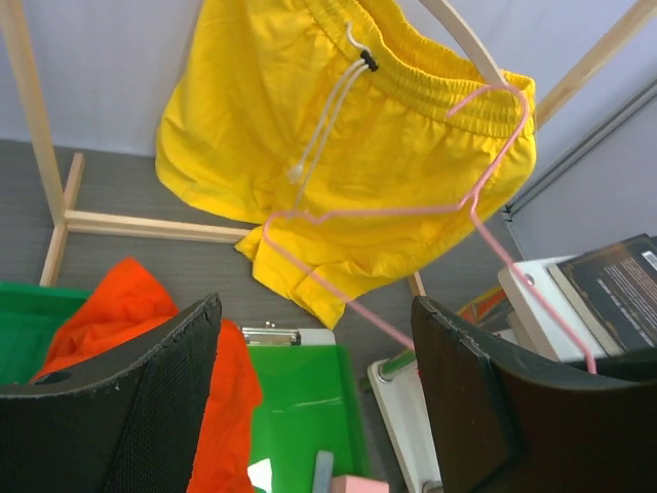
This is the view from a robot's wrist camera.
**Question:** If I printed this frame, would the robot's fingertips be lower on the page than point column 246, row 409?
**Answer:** No.

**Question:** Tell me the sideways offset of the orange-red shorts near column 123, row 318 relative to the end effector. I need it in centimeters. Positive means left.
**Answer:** +24.5

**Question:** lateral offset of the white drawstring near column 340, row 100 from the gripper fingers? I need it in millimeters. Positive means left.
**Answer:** -18

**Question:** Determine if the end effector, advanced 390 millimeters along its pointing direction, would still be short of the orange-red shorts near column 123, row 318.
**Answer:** No.

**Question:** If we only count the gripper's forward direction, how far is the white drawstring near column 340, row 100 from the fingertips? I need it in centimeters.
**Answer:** 33.9

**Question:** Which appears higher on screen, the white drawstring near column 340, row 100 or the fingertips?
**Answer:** The white drawstring near column 340, row 100.

